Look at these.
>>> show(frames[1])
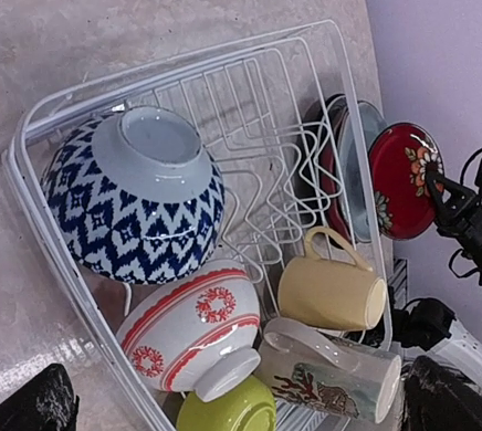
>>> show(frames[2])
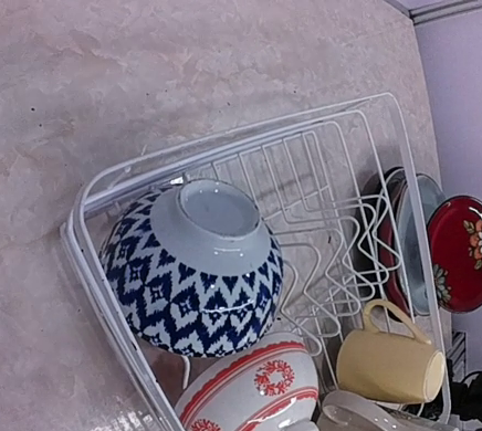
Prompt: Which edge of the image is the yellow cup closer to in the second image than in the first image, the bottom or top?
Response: Bottom

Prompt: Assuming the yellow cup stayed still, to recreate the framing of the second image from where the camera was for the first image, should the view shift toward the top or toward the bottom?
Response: Toward the top

